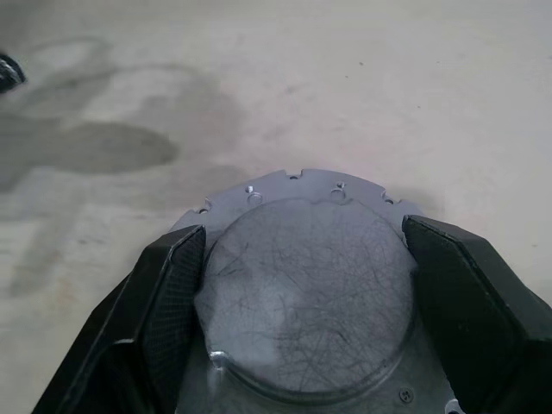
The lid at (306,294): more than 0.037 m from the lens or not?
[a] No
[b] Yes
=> b
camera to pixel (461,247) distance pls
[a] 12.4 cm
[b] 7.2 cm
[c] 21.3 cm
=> b
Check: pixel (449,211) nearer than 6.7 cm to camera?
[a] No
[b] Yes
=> a
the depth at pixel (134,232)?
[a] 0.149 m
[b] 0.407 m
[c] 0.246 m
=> a
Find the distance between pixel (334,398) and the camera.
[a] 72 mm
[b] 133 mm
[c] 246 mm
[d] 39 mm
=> a
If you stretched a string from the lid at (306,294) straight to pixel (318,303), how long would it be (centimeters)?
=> 0.4 cm
